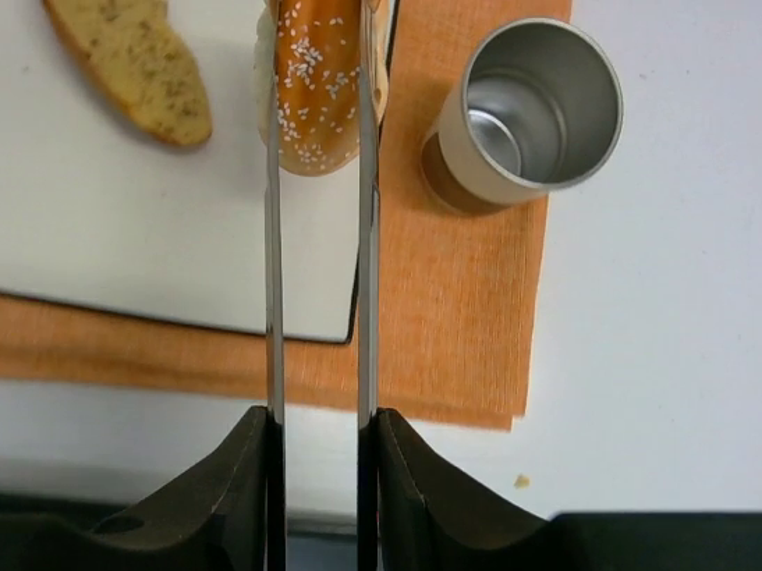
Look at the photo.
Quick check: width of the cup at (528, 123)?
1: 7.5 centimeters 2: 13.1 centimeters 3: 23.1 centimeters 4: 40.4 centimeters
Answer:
1
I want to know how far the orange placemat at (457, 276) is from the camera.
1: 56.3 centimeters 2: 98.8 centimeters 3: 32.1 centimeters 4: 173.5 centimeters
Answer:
3
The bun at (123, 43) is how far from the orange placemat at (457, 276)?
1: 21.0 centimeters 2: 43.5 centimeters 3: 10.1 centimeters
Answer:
1
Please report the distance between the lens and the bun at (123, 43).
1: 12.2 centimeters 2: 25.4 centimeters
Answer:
2
